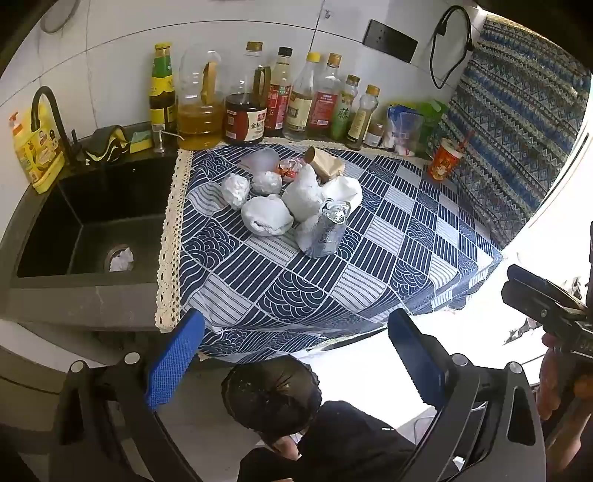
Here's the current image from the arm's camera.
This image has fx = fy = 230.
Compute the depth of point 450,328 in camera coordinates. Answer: 1.222 m
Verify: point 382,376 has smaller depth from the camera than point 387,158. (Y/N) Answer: N
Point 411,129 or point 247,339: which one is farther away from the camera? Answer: point 411,129
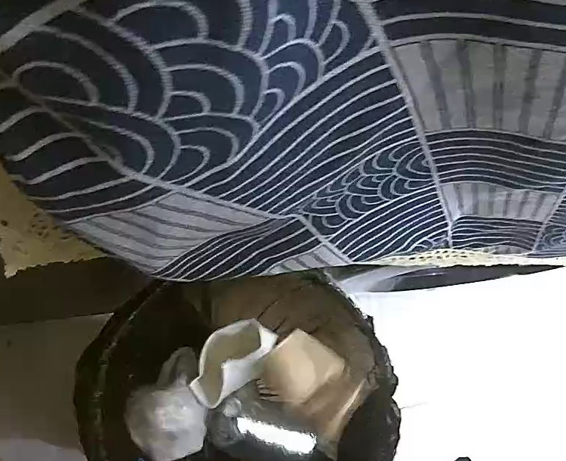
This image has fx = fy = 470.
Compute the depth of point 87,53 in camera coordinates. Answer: 0.074 m
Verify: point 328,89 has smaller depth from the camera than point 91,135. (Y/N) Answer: N
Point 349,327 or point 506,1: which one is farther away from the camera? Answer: point 349,327
